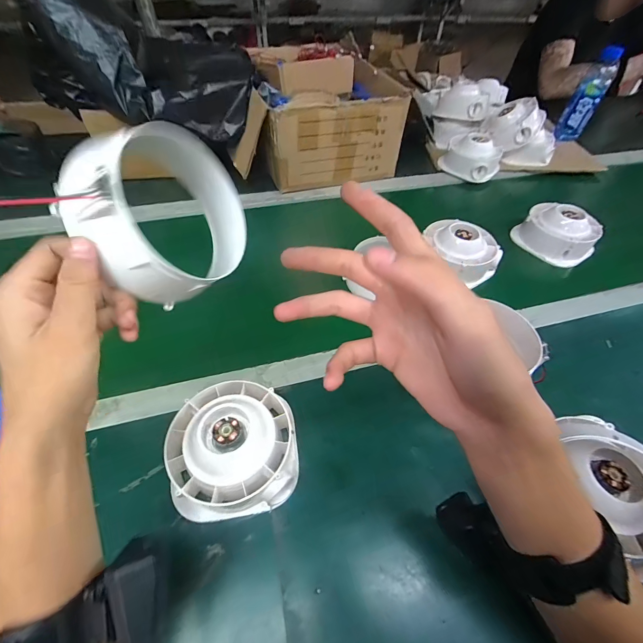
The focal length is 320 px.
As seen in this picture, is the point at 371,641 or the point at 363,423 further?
the point at 363,423

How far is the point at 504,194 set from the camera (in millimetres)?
813

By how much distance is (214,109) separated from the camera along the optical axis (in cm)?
60.3

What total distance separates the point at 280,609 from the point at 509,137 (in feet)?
3.213

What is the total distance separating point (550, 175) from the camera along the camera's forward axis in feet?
2.626

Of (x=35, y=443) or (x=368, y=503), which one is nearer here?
(x=35, y=443)

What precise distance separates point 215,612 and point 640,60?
1.638 meters

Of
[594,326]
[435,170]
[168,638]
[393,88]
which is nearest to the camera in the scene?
[168,638]

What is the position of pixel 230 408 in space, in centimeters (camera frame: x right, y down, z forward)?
(-9.9, 9.4, 34.9)

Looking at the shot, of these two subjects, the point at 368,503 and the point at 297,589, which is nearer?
the point at 297,589

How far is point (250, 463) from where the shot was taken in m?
0.324

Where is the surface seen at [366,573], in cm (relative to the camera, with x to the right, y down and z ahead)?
(4.5, 25.1, 32.1)

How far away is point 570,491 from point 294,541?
0.253 m

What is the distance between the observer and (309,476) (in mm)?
370

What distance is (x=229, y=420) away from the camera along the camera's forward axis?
1.100 ft

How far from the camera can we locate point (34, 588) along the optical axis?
0.190 meters

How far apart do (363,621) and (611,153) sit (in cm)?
174.3

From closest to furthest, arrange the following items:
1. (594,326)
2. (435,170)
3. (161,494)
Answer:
1. (161,494)
2. (594,326)
3. (435,170)

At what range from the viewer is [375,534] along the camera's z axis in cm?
34.4

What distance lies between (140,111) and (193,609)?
0.695m

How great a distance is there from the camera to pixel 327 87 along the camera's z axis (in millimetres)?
718

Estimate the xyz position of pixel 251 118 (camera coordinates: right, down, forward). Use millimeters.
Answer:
(-136, -395, 628)

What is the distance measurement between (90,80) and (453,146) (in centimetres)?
76.0
